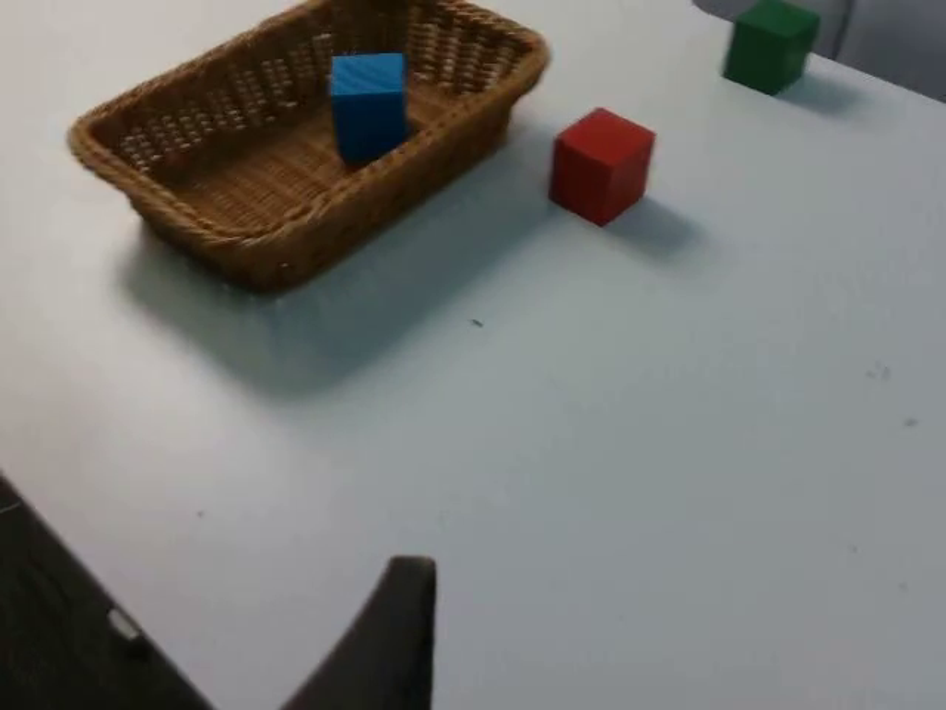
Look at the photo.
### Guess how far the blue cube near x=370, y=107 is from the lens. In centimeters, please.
about 61 cm

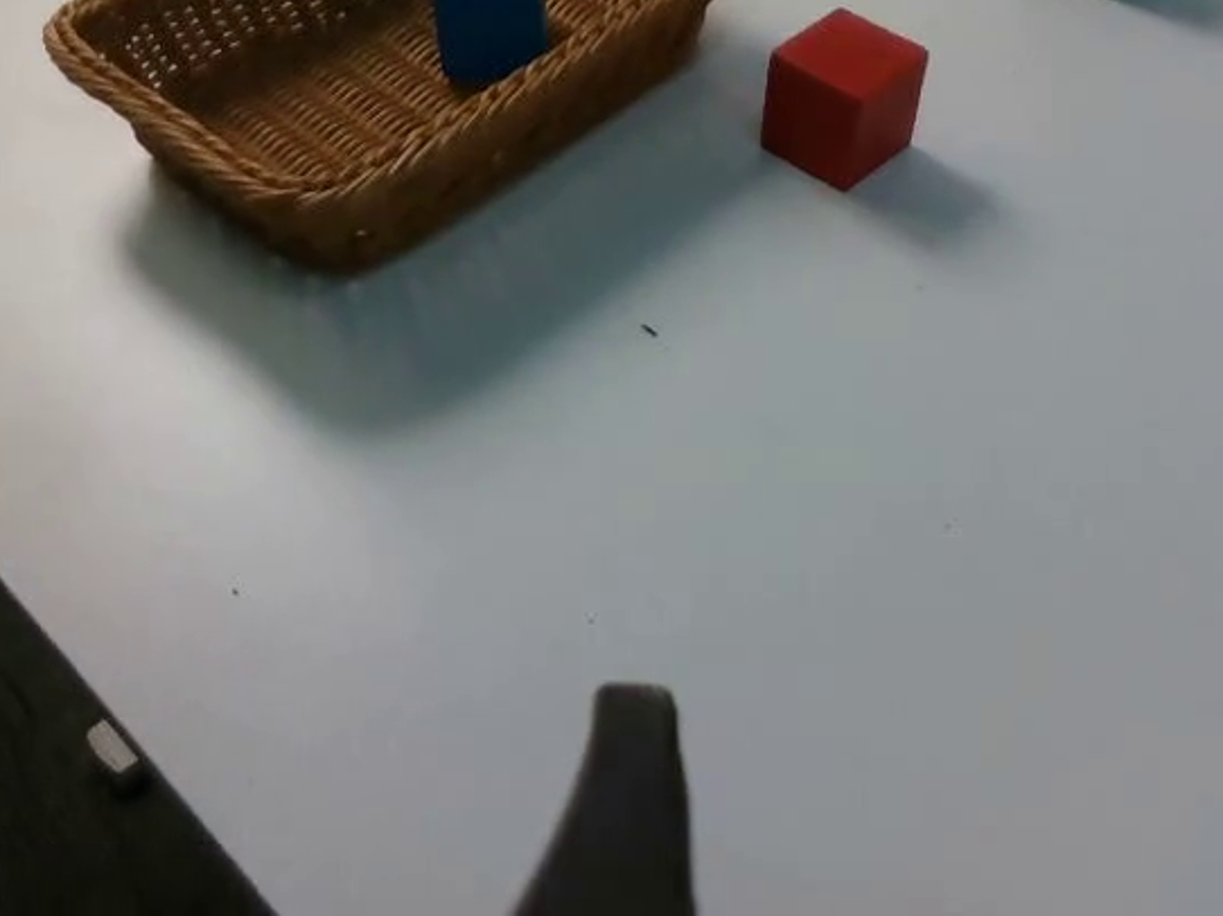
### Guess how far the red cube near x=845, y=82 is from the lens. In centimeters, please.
about 58 cm

